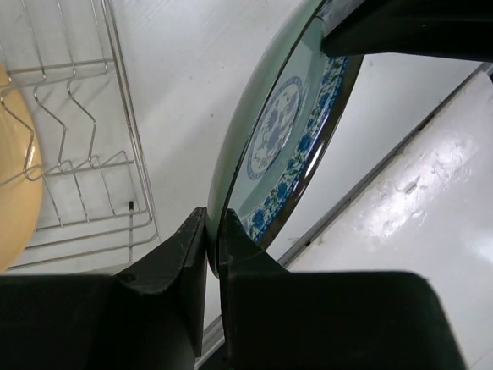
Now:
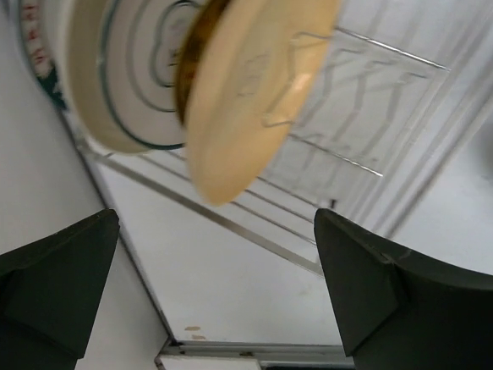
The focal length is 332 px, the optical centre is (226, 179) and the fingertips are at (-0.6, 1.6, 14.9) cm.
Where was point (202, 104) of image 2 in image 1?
out of view
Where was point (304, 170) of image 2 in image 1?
[81, 196]
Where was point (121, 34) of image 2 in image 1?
out of view
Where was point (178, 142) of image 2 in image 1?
out of view
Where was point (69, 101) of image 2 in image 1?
out of view
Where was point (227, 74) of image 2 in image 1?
out of view
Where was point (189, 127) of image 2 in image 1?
out of view
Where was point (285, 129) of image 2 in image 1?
[40, 174]
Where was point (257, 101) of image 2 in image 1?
out of view
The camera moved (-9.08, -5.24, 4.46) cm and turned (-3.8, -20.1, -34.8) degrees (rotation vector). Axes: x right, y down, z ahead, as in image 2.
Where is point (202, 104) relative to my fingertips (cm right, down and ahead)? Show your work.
Match in image 1: out of view, so can't triangulate
Depth ≈ 17.3 cm
Right of the camera = (x - centre x) * depth / focal length = (202 - 226) * 17.3 / 332 = -1.3 cm
Down from the camera = (y - centre y) * depth / focal length = (104 - 179) * 17.3 / 332 = -3.9 cm
From the fingertips = (right, down, depth) - fingertips = (-1.3, -3.9, 17.3) - (-0.6, 1.6, 14.9) = (-0.7, -5.5, 2.4) cm
Between the fingers? no
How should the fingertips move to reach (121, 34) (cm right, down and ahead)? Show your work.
Match in image 1: out of view, so can't triangulate
Depth ≈ 22.0 cm
Right of the camera = (x - centre x) * depth / focal length = (121 - 226) * 22.0 / 332 = -7.0 cm
Down from the camera = (y - centre y) * depth / focal length = (34 - 179) * 22.0 / 332 = -9.6 cm
From the fingertips = (right, down, depth) - fingertips = (-7.0, -9.6, 22.0) - (-0.6, 1.6, 14.9) = (-6.4, -11.2, 7.1) cm
Between the fingers? no
